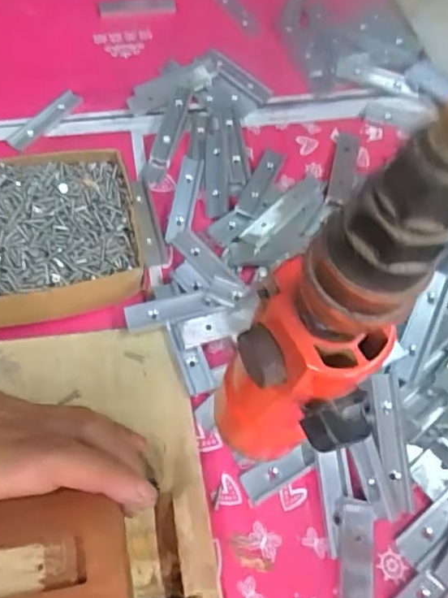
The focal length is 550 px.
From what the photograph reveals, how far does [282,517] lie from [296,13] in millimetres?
458

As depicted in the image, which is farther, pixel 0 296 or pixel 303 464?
pixel 303 464

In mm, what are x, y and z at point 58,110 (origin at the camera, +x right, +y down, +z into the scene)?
(-149, -170, 461)

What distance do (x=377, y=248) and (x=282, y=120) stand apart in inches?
16.03

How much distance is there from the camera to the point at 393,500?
385 millimetres

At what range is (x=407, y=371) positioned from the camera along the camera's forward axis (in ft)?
1.312

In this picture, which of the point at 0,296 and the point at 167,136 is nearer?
the point at 0,296

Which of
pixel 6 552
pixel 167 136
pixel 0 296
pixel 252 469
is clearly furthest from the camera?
pixel 167 136

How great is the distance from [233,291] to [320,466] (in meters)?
0.119

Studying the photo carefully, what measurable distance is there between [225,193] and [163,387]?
16.4 cm

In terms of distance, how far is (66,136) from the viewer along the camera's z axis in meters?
0.463

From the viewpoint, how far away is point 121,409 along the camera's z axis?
38.1 centimetres

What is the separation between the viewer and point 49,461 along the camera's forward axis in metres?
0.285

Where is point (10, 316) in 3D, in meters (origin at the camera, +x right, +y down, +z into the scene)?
(-0.143, 0.010, 0.361)

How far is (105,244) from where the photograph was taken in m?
0.377

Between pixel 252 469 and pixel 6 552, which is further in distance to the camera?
pixel 252 469

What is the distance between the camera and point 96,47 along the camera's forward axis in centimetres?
49.9

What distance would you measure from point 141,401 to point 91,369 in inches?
1.58

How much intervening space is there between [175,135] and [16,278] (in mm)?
194

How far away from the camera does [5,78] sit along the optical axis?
501 millimetres

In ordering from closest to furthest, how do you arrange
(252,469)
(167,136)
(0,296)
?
(0,296), (252,469), (167,136)

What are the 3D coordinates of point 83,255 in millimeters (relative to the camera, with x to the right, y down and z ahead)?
(-97, -31, 367)

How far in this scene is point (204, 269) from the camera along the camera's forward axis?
1.372 feet
